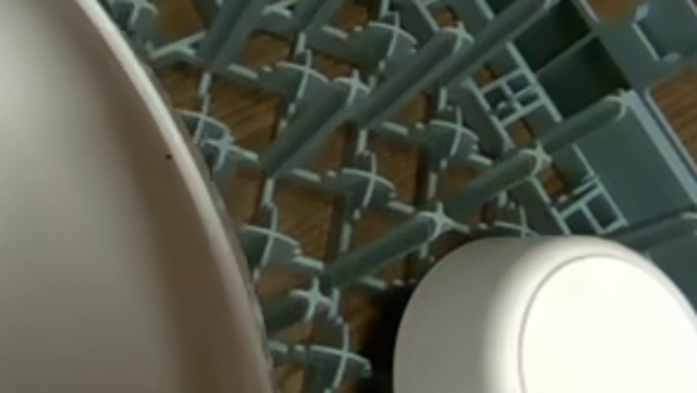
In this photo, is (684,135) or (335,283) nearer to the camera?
(335,283)

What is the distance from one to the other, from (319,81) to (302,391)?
128mm

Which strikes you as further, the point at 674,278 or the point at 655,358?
the point at 674,278

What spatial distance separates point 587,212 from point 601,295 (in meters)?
0.119

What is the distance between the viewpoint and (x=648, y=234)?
364mm

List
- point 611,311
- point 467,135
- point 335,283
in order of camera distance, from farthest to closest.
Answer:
point 467,135 → point 335,283 → point 611,311

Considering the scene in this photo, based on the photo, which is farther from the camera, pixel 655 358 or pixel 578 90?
pixel 578 90

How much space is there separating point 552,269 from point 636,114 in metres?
0.126

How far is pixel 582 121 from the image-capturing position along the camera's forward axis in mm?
347

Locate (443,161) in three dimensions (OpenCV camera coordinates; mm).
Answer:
(42, -16, 350)

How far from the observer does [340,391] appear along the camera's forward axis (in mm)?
297

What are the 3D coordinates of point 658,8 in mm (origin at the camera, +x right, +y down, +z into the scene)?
(129, -79, 333)

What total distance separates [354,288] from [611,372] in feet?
0.342

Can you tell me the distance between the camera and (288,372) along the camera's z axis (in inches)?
11.48

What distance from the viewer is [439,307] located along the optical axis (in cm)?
27.2

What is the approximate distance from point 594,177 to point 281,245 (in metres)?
0.172

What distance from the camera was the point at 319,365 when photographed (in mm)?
289

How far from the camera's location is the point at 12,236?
103 millimetres

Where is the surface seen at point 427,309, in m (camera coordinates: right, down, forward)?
(0.027, 0.040, 0.275)

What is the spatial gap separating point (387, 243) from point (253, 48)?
0.355 ft

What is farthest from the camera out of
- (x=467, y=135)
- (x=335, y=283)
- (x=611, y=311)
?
(x=467, y=135)

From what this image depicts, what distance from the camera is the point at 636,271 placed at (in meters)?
0.275

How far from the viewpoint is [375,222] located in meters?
0.329
